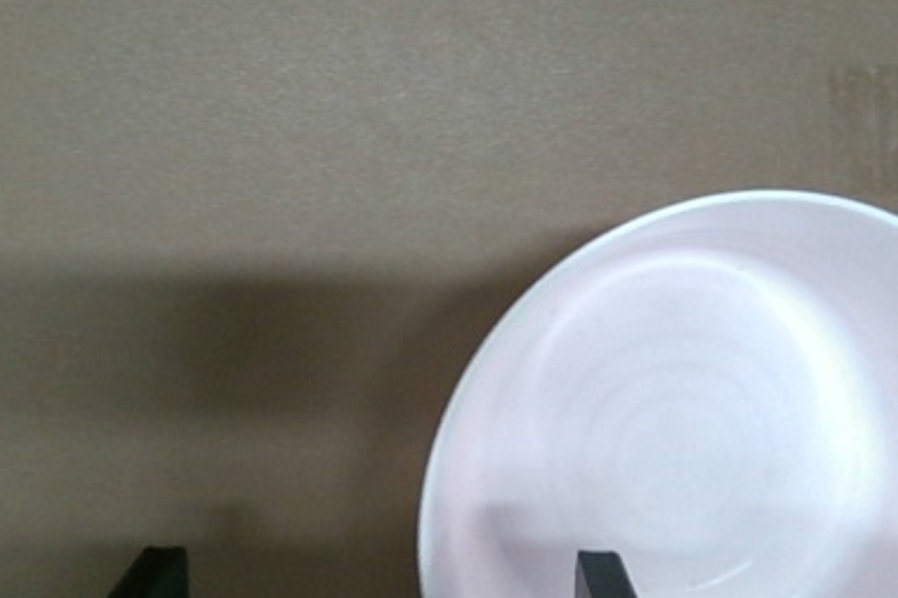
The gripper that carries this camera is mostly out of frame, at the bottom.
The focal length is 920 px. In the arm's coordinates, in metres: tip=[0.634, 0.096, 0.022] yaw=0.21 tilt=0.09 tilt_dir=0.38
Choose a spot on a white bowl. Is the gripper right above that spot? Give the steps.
White bowl: at (769, 396)
Where the gripper would land: (377, 521)
Offset right in the picture ≈ 0.088 m
Offset up in the picture ≈ 0.024 m
Picture right, in the arm's axes = (cos(yaw), sin(yaw)) = (cos(0.21), sin(0.21)) = (0.978, 0.208)
Picture up, in the arm's axes = (-sin(yaw), cos(yaw)) = (-0.208, 0.978)
Move = offset right × picture right + offset up × picture up = 0.088 × (0.978, 0.208) + 0.024 × (-0.208, 0.978) = (0.081, 0.042) m
Target = tip + move = (0.634, 0.096) + (0.081, 0.042) = (0.715, 0.138) m
Length of the move = √(0.081² + 0.042²) = 0.091 m
Lined up (within 0.02 m)? 0.091 ≥ 0.02, so no
